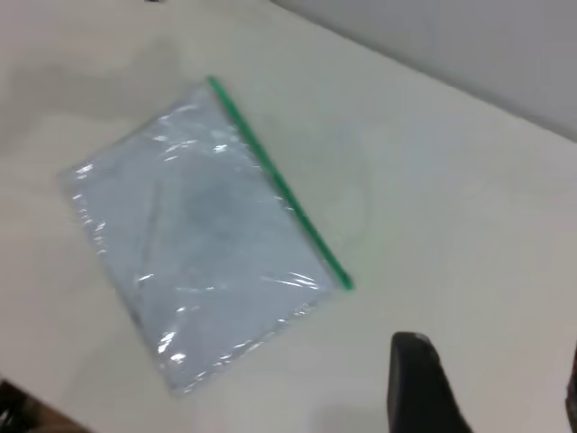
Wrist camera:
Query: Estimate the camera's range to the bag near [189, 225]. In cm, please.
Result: It's 66.2 centimetres away.
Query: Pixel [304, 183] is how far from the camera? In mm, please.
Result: Pixel [304, 183] sits about 670 millimetres away.
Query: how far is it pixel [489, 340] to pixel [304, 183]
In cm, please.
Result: It comes to 27.7 centimetres.
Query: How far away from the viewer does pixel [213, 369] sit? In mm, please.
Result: I'd say 613 millimetres.
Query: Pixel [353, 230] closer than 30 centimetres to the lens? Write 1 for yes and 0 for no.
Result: 0
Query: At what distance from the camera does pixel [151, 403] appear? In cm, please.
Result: Looks like 60.4 centimetres.
